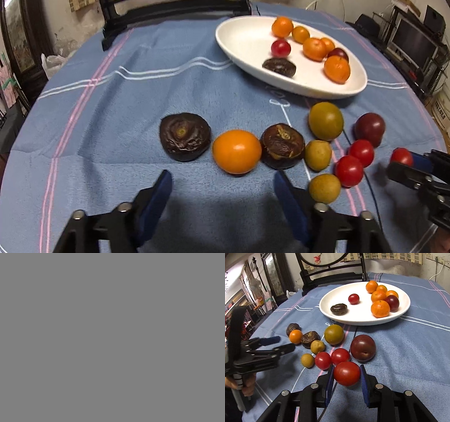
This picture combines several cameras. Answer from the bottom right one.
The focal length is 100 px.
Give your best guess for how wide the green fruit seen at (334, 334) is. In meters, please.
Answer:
0.038
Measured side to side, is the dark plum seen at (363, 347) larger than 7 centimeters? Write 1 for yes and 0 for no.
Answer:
0
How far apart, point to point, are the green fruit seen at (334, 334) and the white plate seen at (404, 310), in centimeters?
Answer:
15.3
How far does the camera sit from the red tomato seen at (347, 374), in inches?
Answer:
4.1
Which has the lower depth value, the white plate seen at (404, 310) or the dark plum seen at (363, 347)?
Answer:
dark plum
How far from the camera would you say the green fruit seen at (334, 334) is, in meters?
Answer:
0.176
